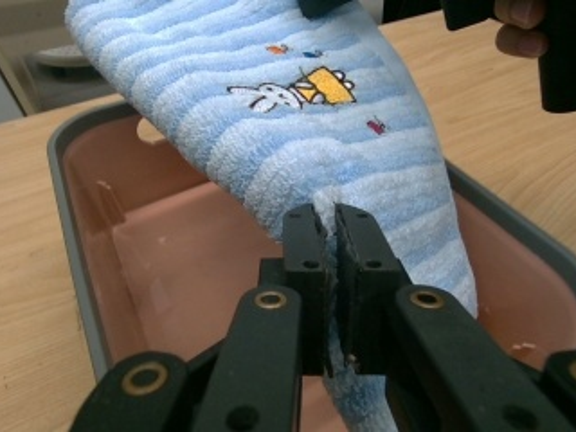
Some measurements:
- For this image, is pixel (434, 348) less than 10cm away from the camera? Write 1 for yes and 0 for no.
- 1
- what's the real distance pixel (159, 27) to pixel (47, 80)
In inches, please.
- Roughly 72.5in.
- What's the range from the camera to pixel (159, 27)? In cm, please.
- Roughly 17.7cm.
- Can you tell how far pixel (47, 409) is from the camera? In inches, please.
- Roughly 8.2in.
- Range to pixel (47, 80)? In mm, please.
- Roughly 1659mm.
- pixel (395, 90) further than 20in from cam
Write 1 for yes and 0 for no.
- 0
